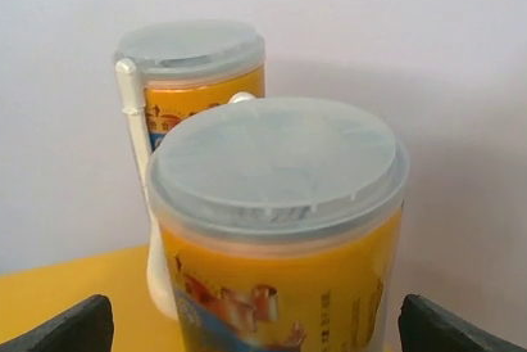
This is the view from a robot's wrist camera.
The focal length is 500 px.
The tall can at pixel (276,193) closer than 78 millimetres to the fingertips?
A: No
B: Yes
B
